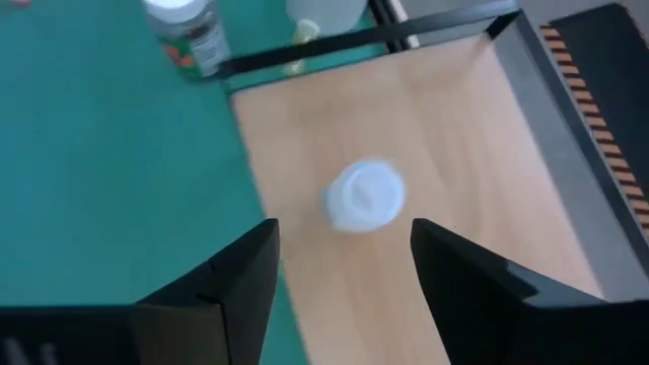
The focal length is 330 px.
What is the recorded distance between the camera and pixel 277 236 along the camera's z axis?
9.8 cm

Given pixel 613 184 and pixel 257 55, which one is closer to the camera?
pixel 257 55

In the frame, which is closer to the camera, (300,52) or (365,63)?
(300,52)

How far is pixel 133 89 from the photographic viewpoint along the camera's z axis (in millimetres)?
360

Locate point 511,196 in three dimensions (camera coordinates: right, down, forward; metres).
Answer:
(0.124, 0.009, 0.217)

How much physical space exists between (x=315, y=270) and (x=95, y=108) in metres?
0.313

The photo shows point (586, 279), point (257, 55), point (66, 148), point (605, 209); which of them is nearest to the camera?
point (257, 55)

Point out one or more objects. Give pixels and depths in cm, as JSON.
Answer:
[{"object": "light wooden shelf", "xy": [436, 133], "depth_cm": 22.2}, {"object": "white-capped medicine bottle", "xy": [364, 196], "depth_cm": 15.3}]

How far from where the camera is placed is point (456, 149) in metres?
0.220

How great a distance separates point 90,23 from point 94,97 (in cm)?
9.1

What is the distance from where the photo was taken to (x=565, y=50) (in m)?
1.501

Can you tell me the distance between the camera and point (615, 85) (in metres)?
1.485

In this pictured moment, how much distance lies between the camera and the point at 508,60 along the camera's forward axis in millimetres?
1464

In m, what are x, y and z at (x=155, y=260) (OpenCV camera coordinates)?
(-0.165, 0.077, 0.327)

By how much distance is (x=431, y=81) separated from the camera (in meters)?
0.231

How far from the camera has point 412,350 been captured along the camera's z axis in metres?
0.193

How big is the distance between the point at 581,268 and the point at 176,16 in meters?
0.354

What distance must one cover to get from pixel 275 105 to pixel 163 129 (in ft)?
0.638
